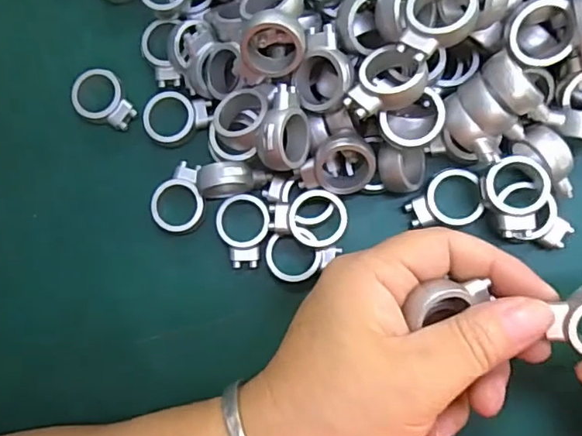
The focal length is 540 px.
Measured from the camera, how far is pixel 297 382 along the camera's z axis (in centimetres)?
18.2

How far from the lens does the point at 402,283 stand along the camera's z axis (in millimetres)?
198

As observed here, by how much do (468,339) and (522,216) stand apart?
0.075 meters

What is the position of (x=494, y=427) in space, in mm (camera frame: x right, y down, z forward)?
(88, 92, 245)

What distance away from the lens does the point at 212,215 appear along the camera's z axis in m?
0.252

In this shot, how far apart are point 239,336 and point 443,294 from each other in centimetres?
10.3

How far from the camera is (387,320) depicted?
0.628 feet

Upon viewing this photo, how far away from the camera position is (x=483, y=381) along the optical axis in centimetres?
19.8

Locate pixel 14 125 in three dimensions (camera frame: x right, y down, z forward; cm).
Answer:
(-14.6, -4.9, 27.0)

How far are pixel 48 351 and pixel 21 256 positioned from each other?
5.0 centimetres

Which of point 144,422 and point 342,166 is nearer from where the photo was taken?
point 144,422

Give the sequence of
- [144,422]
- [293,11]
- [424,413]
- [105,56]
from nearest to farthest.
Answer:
[424,413]
[144,422]
[293,11]
[105,56]

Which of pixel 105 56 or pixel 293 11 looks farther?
pixel 105 56

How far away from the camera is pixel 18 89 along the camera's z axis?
272 mm

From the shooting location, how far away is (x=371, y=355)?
18.1 centimetres

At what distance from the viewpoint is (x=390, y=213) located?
259 mm

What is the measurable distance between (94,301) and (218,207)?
3.18 inches

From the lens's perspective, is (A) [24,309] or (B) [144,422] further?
(A) [24,309]

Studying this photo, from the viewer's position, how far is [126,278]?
10.27 inches

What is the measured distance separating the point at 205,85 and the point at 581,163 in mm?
173

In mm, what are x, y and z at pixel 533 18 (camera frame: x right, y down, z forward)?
(101, -83, 235)

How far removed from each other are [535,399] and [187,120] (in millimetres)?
201

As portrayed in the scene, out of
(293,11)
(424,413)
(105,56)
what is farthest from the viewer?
(105,56)
